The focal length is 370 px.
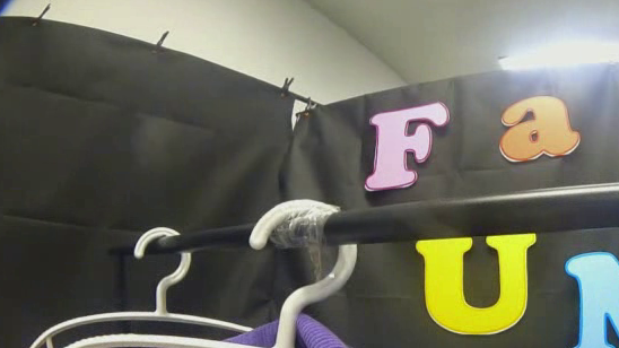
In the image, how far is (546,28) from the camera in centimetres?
211.8

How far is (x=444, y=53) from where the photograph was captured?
272.0cm

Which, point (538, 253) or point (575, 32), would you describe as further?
point (575, 32)

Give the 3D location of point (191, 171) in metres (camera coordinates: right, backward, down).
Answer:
(-0.416, -1.214, -0.028)

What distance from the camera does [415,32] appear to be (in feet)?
8.300

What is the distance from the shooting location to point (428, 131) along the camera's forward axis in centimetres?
111.9

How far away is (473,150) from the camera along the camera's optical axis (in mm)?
988

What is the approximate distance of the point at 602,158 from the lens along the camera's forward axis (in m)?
0.710

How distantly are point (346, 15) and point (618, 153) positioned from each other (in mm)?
2217

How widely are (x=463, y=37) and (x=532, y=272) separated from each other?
7.890ft

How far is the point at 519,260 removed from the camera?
0.755 metres

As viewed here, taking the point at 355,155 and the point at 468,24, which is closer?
the point at 355,155

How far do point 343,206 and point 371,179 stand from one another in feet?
0.443

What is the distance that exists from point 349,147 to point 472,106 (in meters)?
0.464

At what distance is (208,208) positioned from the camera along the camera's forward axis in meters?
1.190

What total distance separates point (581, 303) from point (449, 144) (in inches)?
26.23

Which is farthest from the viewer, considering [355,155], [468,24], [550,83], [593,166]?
[468,24]

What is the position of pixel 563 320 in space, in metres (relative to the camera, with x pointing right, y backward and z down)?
(0.566, -0.605, 0.378)

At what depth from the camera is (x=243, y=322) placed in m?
1.055

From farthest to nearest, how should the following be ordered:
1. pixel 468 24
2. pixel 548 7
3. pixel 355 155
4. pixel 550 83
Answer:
pixel 468 24, pixel 548 7, pixel 355 155, pixel 550 83

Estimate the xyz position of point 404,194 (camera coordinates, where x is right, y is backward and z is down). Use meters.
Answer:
(0.291, -1.067, 0.072)

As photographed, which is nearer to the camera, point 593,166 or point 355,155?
point 593,166

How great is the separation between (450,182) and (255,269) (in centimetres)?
70.0
